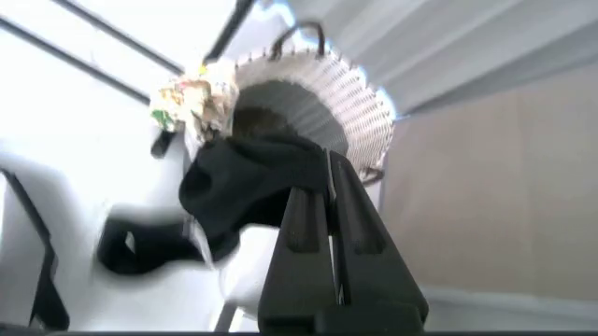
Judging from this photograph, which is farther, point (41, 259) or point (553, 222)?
point (553, 222)

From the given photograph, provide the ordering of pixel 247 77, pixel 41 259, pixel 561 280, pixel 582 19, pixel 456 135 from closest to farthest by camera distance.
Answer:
pixel 41 259
pixel 247 77
pixel 561 280
pixel 582 19
pixel 456 135

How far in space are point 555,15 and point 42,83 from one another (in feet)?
4.935

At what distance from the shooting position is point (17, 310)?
1.531 ft

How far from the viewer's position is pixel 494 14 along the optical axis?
989mm

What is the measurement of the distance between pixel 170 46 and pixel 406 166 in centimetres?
103.8

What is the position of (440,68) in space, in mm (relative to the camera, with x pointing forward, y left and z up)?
(1227, -594, 404)

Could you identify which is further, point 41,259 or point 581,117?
point 581,117

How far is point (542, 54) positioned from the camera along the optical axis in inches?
41.10

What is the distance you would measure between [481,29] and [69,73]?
51.10 inches

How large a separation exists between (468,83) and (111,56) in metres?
1.305

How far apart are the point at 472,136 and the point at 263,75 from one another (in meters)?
0.896

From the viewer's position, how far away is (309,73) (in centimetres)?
76.6

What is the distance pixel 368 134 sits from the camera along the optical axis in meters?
0.838

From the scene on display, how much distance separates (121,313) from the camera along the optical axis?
2.404 feet

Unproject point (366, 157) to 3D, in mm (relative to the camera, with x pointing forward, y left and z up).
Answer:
(758, -178, 24)

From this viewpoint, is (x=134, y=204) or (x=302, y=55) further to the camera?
(x=134, y=204)

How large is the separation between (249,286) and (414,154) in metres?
0.884

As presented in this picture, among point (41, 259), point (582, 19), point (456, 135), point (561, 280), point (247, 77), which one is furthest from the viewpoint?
point (456, 135)

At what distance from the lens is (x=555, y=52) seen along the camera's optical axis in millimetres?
1018

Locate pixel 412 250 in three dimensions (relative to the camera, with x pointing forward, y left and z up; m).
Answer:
(1.138, -0.443, -0.319)

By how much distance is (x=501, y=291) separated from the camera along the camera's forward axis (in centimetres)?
88.2

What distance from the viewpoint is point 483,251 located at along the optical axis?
95.6 cm
